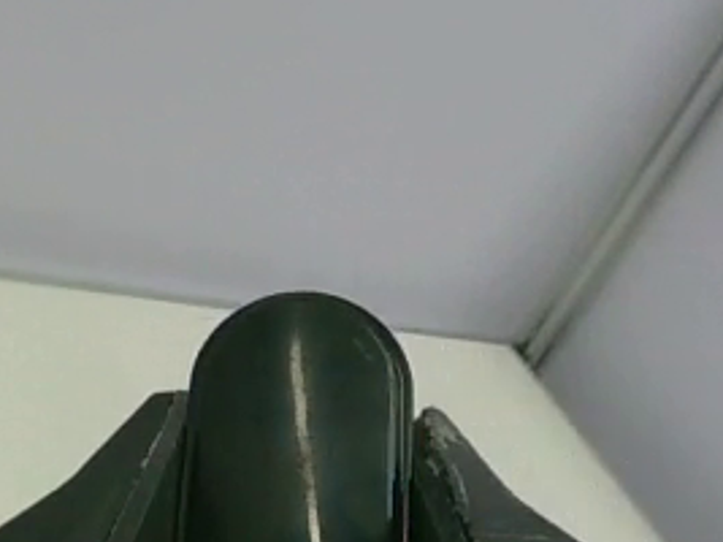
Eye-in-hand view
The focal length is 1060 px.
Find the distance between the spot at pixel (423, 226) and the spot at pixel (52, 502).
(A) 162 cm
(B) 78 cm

B

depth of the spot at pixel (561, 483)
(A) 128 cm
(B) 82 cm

B

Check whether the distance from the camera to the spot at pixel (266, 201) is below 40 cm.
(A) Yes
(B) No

B

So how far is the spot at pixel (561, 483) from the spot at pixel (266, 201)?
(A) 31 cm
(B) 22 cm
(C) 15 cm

A

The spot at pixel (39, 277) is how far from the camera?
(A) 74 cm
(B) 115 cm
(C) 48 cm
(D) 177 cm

A

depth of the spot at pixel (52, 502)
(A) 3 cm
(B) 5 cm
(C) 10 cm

C

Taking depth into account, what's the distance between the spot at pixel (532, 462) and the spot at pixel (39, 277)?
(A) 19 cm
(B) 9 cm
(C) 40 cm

C

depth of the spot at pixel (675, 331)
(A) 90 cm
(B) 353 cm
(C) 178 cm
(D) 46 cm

A

